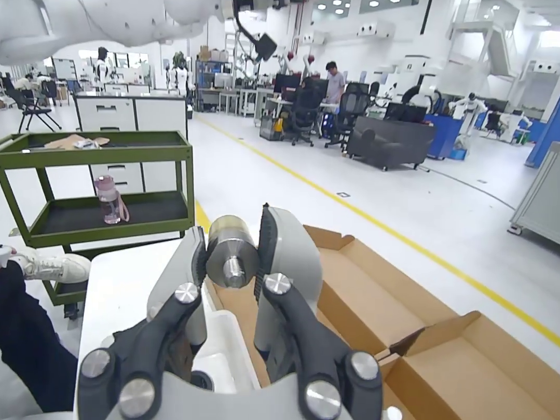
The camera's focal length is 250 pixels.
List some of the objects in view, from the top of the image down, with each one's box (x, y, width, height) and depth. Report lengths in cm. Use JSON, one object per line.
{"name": "cardboard box", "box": [199, 45, 12, 16], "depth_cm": 559.3}
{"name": "black office chair", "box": [324, 84, 46, 68], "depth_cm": 385.9}
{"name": "black office chair", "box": [285, 87, 40, 59], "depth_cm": 420.2}
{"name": "black office chair", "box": [16, 90, 46, 44], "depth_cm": 397.0}
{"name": "white drawer cabinet", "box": [76, 97, 60, 34], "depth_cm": 159.5}
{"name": "black office chair", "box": [485, 112, 18, 27], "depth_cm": 466.2}
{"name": "black sofa", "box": [346, 116, 90, 55], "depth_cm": 309.3}
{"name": "white drawer cabinet", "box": [90, 162, 54, 32], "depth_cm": 193.7}
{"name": "pink water bottle", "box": [94, 175, 35, 49], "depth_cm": 110.9}
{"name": "white shoe", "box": [10, 248, 81, 35], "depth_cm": 75.0}

